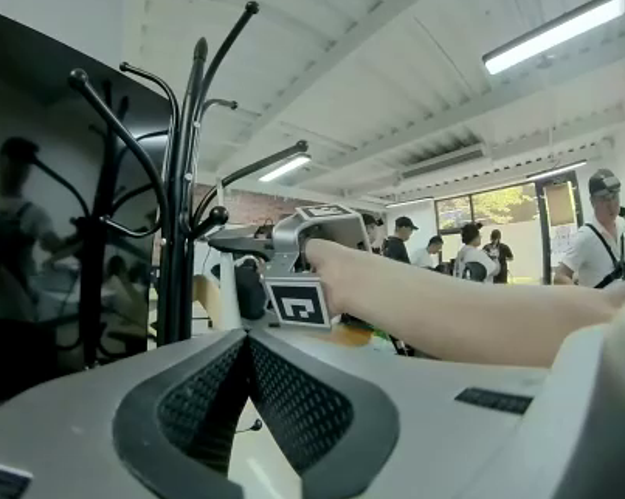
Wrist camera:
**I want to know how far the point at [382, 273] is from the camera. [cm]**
Approximately 22.0 cm.

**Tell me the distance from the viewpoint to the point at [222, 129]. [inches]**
Approximately 103.4 in.

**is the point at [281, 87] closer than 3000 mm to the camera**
Yes.

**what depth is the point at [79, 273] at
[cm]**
Approximately 30.2 cm.

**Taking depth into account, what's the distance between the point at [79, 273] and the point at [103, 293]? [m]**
Approximately 0.065 m.

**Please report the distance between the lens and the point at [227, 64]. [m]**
Approximately 1.569 m.

